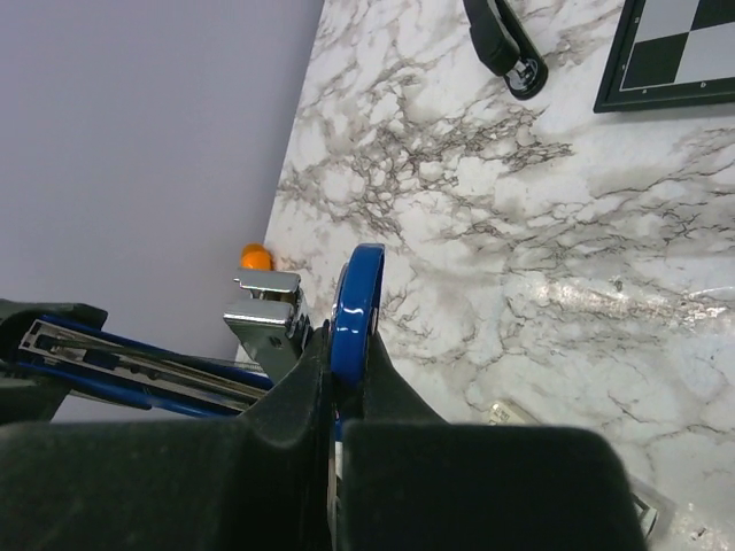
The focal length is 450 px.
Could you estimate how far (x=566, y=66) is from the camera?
1.274 feet

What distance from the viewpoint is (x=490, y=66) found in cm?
38.7

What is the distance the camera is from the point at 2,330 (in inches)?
7.55

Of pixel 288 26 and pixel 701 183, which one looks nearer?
pixel 701 183

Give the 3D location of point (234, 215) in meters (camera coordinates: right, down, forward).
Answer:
(-0.239, -0.110, 0.794)

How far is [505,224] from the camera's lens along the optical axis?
1.334 feet

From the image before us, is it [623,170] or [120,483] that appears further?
[623,170]

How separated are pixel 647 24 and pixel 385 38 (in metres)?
0.381

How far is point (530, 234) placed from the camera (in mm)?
386

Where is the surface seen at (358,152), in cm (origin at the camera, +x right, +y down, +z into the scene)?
(-1.6, -17.2, 61.7)

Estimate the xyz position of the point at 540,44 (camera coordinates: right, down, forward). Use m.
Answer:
(0.157, -0.217, 0.414)

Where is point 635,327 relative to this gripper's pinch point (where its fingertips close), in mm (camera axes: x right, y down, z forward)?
(188, 15, 158)

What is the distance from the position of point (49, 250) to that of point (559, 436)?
2.551 ft

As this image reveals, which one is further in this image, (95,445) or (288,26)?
(288,26)

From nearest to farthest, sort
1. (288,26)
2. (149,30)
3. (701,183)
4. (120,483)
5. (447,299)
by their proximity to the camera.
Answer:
(120,483) < (701,183) < (447,299) < (149,30) < (288,26)

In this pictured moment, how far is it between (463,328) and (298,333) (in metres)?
0.309

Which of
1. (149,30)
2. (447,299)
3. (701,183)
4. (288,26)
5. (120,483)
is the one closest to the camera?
(120,483)

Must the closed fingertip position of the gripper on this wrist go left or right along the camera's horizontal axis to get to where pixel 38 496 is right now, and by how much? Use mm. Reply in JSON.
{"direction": "left", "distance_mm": 17}

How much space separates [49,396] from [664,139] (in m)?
0.397

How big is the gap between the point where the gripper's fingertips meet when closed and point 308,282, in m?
0.515

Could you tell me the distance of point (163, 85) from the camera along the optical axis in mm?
699

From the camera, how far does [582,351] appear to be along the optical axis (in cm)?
33.2

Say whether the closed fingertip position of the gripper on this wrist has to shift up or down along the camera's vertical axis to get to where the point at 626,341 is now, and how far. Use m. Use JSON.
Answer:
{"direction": "down", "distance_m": 0.024}

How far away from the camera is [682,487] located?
27.0cm

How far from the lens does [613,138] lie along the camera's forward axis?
1.128 ft

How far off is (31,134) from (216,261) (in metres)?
0.312

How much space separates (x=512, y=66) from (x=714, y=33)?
0.143 meters
